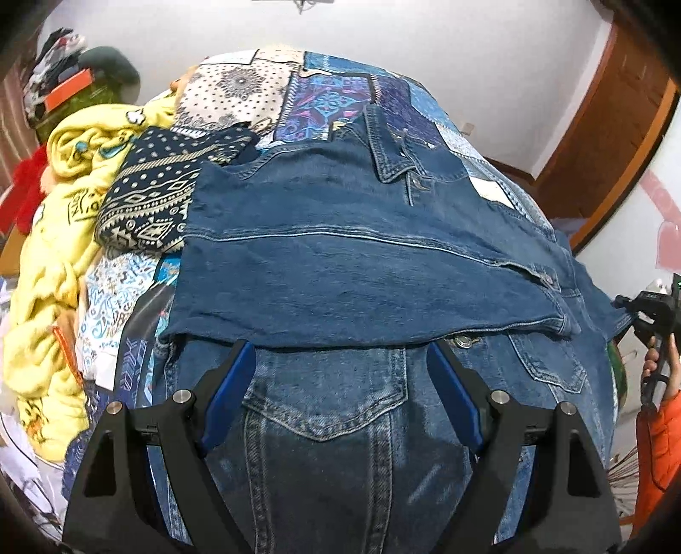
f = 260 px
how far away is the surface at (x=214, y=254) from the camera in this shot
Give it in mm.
205 mm
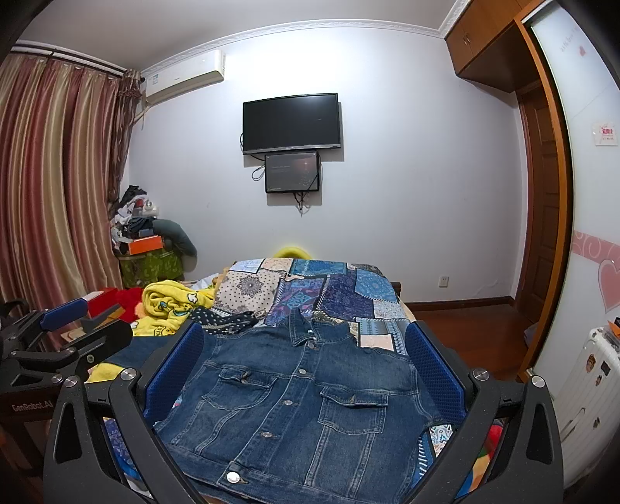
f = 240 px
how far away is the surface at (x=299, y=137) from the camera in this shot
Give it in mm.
1533 mm
